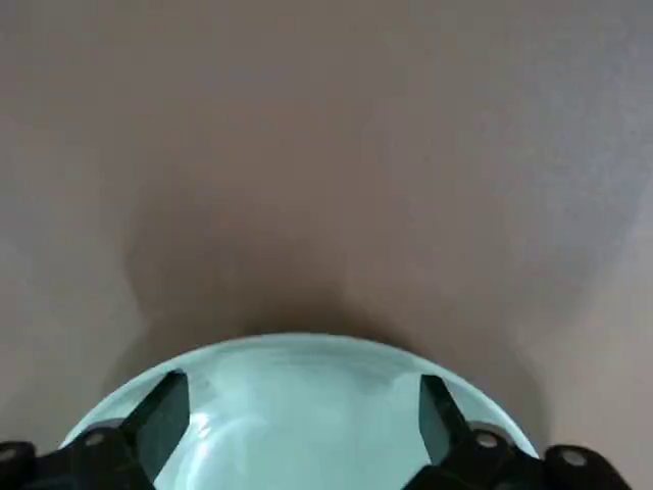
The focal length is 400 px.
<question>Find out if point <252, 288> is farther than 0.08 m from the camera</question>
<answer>yes</answer>
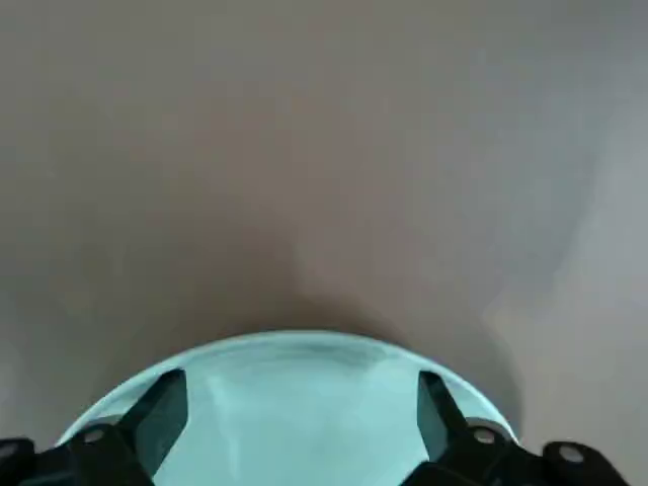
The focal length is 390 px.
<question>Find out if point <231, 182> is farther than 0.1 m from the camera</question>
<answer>yes</answer>
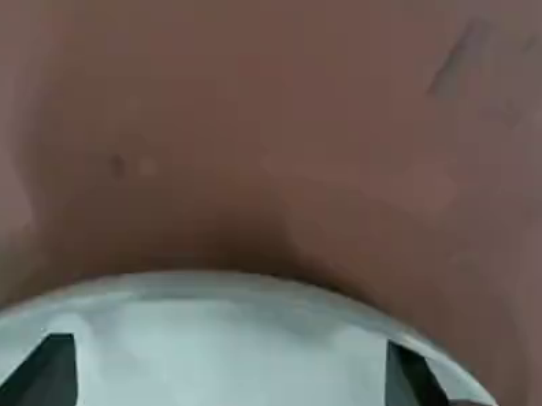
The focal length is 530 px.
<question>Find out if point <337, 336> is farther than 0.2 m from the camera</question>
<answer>no</answer>
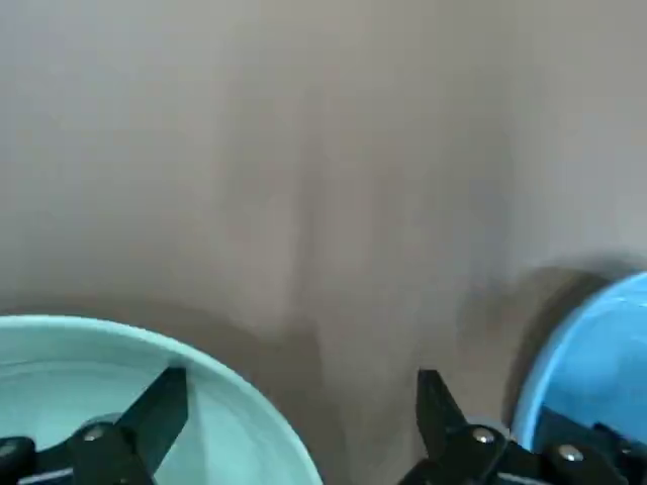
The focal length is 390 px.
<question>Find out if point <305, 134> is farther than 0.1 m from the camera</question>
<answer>yes</answer>
